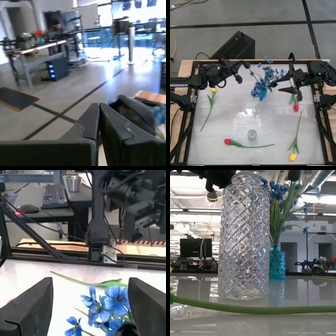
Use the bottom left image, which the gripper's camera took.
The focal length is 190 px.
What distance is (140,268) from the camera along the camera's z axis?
738 millimetres

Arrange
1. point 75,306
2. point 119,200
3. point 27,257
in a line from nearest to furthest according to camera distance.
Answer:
point 119,200
point 75,306
point 27,257

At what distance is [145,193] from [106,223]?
0.351 metres

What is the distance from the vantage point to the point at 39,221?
40.80 inches

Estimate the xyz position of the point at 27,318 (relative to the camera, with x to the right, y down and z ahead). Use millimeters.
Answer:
(-19, 22, 63)

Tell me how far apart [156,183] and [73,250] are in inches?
21.56

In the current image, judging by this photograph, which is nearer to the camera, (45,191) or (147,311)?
(147,311)

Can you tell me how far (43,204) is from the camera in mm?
1088

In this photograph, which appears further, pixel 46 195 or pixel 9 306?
pixel 46 195

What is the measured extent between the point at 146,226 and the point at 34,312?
26.5 centimetres

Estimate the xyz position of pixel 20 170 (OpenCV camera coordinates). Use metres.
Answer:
(-1.005, -1.316, 3.023)

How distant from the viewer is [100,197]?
63.9cm

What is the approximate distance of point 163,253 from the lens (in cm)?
81.4

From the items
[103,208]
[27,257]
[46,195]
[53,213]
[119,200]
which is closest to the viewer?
[119,200]

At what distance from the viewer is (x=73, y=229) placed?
109.1 cm

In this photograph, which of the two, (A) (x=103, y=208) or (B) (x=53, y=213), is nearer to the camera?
(A) (x=103, y=208)

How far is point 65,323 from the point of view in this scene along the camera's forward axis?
1.714ft

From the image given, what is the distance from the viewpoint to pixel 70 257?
759 mm

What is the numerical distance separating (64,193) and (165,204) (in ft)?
3.295

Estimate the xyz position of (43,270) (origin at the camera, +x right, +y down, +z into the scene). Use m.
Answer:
(-0.150, 0.066, 0.718)

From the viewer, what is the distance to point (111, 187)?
1.265 ft

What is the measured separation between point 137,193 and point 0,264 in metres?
0.605

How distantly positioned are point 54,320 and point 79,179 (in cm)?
83.3
